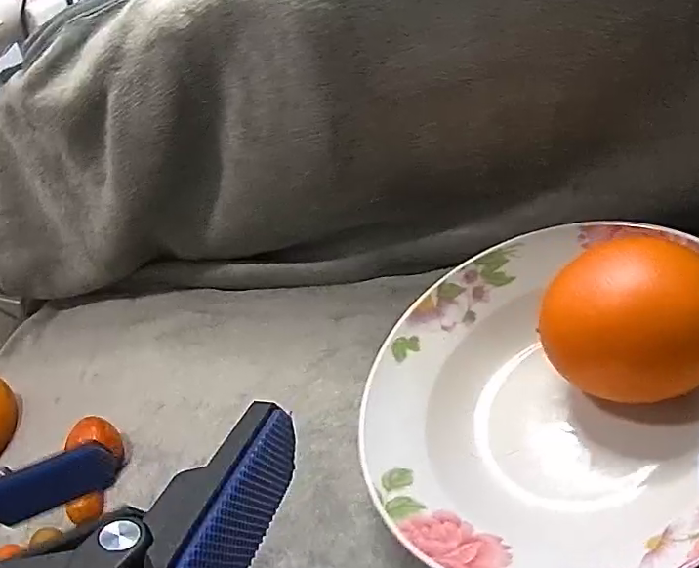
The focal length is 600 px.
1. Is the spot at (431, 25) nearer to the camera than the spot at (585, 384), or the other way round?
spot at (585, 384)
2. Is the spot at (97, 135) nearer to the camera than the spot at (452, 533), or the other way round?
spot at (452, 533)
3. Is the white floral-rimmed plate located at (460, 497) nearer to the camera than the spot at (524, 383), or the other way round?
white floral-rimmed plate located at (460, 497)
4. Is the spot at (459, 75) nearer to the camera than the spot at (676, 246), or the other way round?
spot at (676, 246)
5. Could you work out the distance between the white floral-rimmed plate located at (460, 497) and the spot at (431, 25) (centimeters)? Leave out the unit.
19.5
